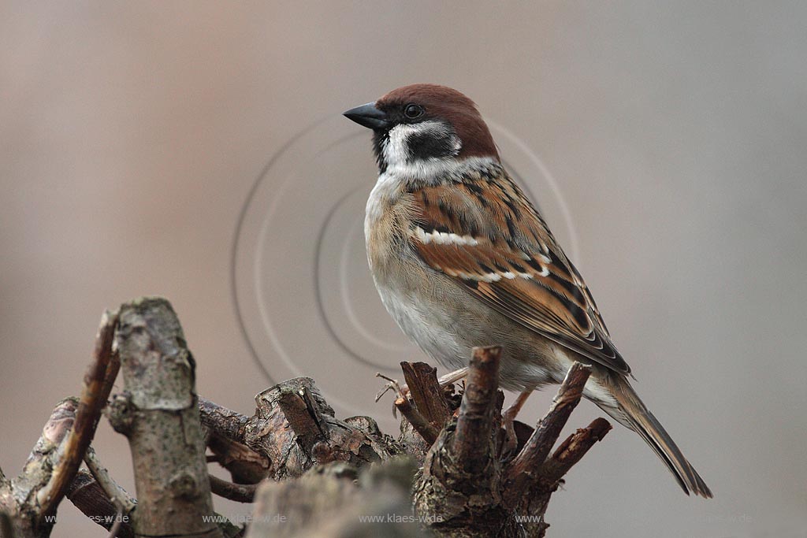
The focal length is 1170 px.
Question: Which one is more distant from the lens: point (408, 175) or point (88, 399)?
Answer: Point (408, 175).

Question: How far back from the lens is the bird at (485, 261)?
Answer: 28.5 cm.

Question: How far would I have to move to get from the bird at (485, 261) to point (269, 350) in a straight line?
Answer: 6.5 cm.

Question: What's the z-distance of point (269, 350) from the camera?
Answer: 30.9 cm.

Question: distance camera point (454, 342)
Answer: 27.9 cm.

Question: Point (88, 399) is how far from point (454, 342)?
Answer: 11.1 cm.

